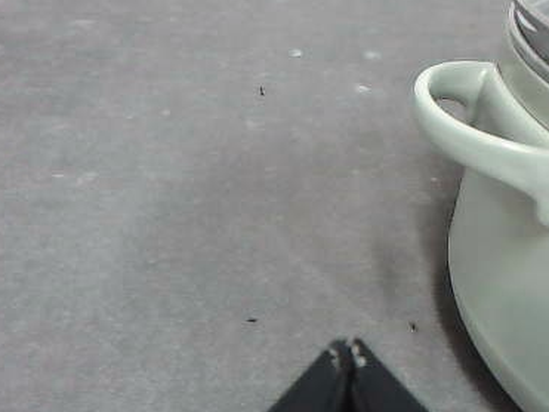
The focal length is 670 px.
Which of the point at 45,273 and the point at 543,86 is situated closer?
the point at 543,86

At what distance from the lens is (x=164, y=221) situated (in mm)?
369

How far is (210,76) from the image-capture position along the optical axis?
0.528 meters

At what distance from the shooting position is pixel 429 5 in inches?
27.42

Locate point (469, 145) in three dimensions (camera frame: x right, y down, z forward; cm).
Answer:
(5.8, -1.8, 19.4)

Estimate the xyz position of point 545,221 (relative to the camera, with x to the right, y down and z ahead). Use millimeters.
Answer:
(82, 5, 198)

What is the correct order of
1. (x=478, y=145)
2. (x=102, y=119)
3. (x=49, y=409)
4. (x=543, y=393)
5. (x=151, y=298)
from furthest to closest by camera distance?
(x=102, y=119), (x=151, y=298), (x=49, y=409), (x=543, y=393), (x=478, y=145)

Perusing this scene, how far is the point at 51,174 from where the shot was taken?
407 mm

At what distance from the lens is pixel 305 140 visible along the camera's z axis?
1.471ft

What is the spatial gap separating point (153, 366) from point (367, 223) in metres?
0.144

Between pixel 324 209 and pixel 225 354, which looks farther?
pixel 324 209

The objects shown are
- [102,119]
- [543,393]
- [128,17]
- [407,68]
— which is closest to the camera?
[543,393]

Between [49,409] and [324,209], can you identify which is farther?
[324,209]

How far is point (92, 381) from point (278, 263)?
10.6 centimetres

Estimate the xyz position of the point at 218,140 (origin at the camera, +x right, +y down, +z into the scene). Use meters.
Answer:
(-0.036, -0.043, 0.446)

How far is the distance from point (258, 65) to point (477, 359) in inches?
13.22

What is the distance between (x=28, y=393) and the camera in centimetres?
27.3

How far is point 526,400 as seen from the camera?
9.39 inches

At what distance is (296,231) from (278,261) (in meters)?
0.027

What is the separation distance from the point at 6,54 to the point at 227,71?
0.170m

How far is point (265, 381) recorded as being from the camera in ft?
0.908

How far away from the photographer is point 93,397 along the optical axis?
0.889 ft

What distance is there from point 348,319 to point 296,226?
0.252ft
